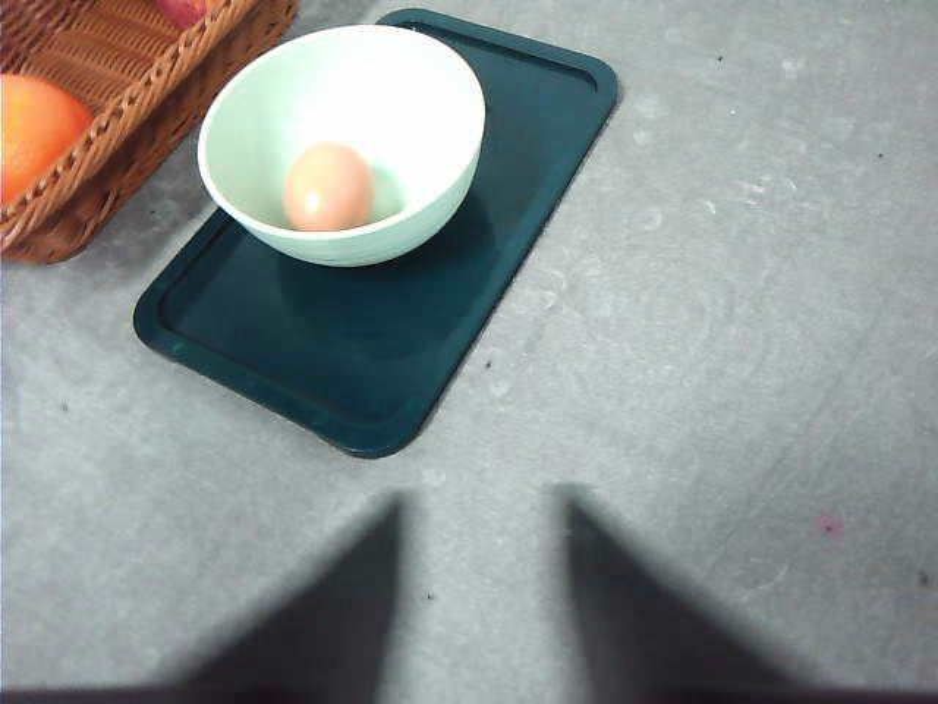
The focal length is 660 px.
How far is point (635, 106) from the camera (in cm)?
38.3
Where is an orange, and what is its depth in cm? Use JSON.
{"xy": [44, 121], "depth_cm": 32.6}
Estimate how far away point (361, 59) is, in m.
0.344
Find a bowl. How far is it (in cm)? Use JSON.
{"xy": [386, 91], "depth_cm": 35.0}
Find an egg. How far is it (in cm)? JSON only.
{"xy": [327, 187], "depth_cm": 30.7}
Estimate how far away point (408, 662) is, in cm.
25.8
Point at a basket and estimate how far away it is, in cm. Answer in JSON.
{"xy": [148, 77], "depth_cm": 33.0}
